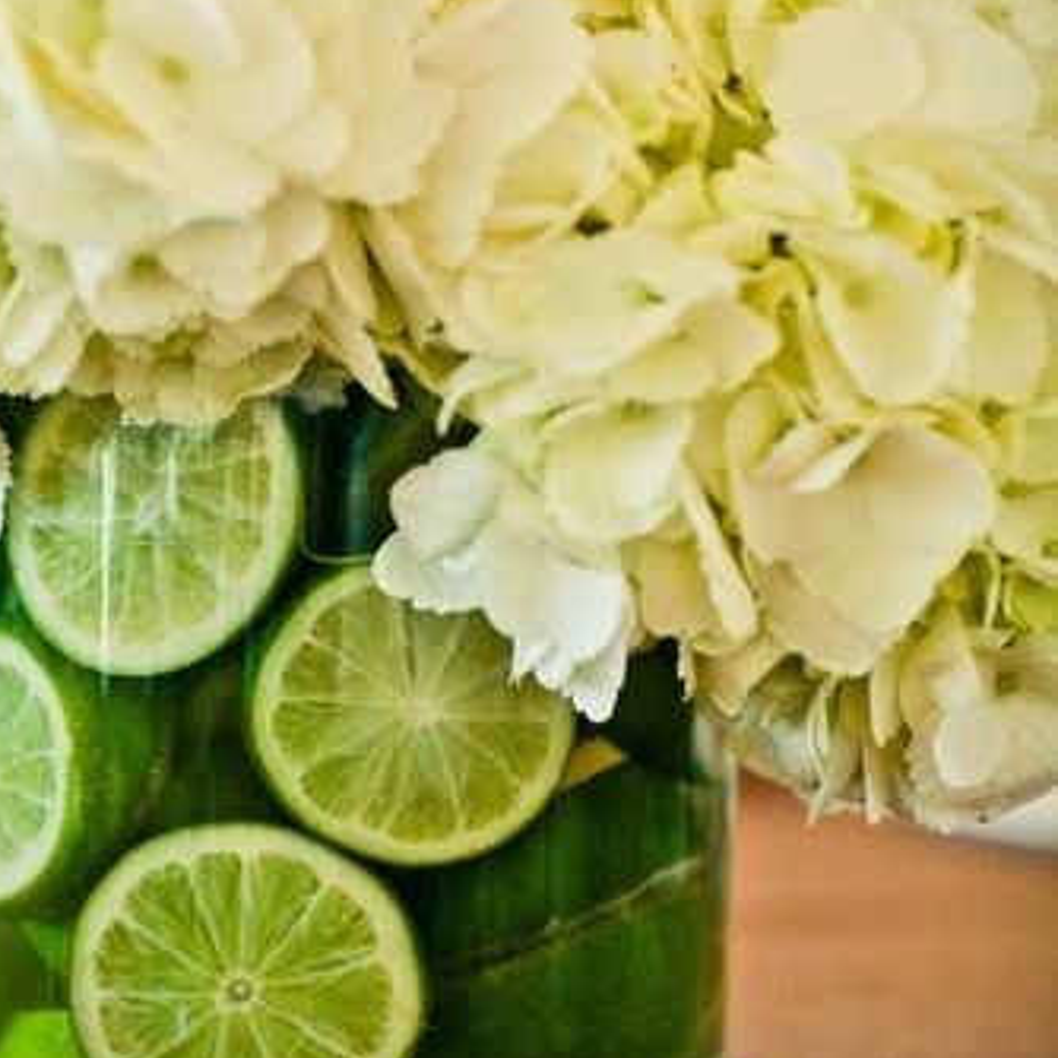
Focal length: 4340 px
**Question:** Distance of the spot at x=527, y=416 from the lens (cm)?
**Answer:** 55.7 centimetres

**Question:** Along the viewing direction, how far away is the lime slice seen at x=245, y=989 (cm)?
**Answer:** 58.6 centimetres

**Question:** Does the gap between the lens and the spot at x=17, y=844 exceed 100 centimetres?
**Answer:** no

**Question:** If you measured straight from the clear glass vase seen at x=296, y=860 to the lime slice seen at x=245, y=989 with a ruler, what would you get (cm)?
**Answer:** 2.0 centimetres

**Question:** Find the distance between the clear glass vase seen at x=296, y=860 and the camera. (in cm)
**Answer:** 58.1 centimetres

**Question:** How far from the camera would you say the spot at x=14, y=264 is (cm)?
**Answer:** 56.1 centimetres

